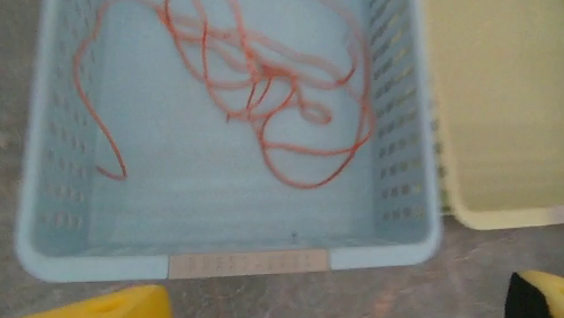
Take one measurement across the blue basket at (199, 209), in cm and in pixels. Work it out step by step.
Actual size ≈ 20.8 cm
Edges: (37, 69), (424, 69)
Apparent size = 424 - 37 = 387 px
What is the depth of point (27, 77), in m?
0.289
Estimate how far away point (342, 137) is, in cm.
33.2
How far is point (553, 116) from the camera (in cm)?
38.6
